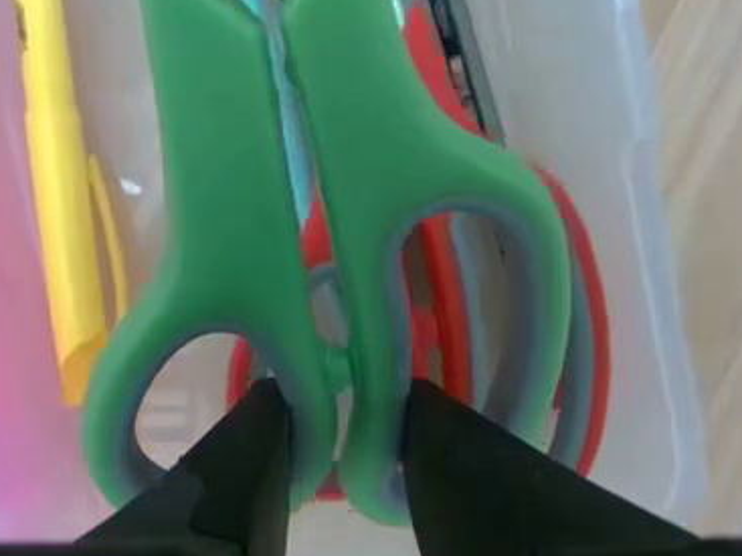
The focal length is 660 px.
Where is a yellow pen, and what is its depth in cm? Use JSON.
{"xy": [65, 166], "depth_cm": 13.6}
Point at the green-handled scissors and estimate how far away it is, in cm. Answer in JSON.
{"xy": [407, 168], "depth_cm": 7.7}
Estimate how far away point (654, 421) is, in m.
0.144
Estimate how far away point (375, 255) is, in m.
0.084
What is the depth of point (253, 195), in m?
0.077
